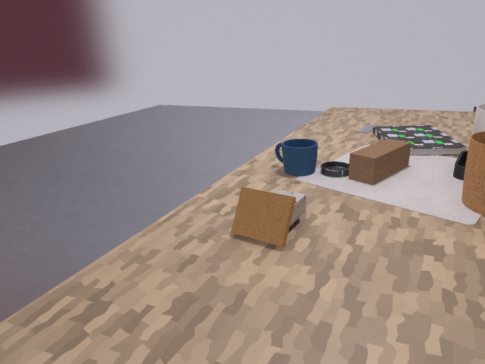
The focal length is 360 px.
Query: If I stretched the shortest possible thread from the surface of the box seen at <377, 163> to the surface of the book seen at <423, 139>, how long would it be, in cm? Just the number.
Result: 5.5
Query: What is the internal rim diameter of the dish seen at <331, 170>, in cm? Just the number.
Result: 6.1
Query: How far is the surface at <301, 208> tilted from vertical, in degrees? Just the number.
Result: 0
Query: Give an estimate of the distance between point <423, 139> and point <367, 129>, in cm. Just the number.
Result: 21.9
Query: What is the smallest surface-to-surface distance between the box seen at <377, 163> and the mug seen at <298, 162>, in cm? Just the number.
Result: 7.4
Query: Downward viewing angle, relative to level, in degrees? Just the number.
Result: 21
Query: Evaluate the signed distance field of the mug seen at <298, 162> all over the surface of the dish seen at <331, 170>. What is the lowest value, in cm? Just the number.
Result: 1.0
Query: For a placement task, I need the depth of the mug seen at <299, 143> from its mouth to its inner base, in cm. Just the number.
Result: 6.3
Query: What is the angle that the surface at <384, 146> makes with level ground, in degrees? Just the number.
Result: 0
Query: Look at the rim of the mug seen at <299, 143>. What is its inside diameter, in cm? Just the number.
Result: 7.1
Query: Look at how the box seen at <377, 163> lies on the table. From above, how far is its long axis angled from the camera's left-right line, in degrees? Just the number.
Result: 42
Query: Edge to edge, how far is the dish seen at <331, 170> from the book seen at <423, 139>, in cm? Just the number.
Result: 16.0
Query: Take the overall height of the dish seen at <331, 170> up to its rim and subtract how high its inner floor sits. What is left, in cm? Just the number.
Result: 1.2
